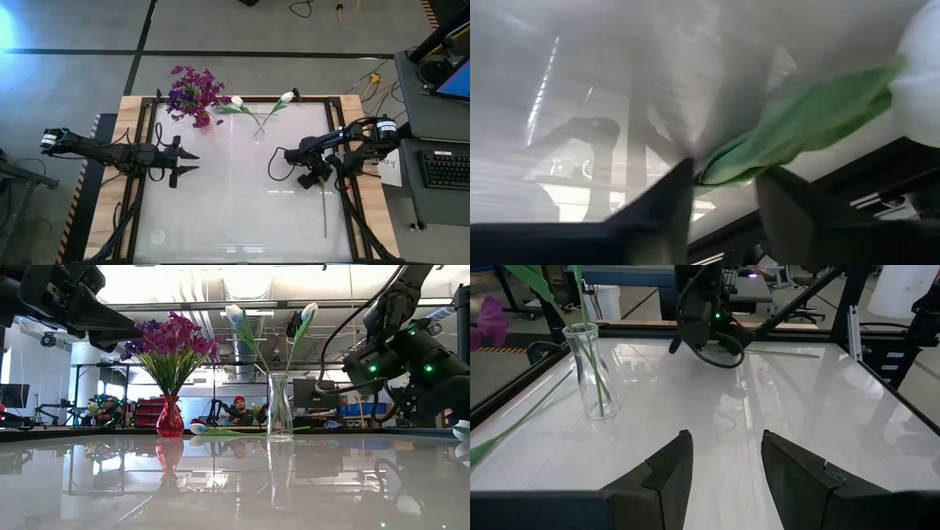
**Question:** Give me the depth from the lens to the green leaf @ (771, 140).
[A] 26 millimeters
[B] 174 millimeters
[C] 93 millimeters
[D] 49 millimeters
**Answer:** [C]

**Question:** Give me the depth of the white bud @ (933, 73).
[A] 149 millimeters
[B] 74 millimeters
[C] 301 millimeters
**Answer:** [B]

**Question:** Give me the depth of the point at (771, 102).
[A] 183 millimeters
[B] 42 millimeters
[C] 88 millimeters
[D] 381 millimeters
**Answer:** [C]

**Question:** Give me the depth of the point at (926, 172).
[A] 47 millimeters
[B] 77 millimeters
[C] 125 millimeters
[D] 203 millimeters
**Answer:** [C]

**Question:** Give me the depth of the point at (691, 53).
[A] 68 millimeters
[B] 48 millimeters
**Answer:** [A]

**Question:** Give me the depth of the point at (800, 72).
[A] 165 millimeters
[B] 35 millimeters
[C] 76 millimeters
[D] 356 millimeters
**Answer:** [C]

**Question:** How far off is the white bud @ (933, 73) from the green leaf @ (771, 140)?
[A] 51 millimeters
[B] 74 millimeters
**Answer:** [A]

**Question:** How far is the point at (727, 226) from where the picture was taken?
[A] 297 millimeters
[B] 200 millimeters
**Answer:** [B]

